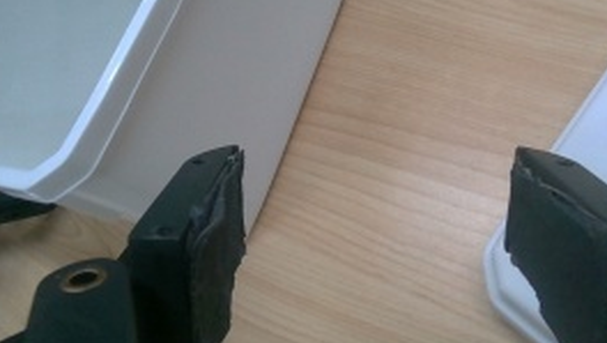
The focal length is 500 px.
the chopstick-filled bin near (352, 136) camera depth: no chopstick-filled bin visible
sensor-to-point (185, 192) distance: 8 cm
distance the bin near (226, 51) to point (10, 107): 17 cm
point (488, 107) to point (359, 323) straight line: 12 cm
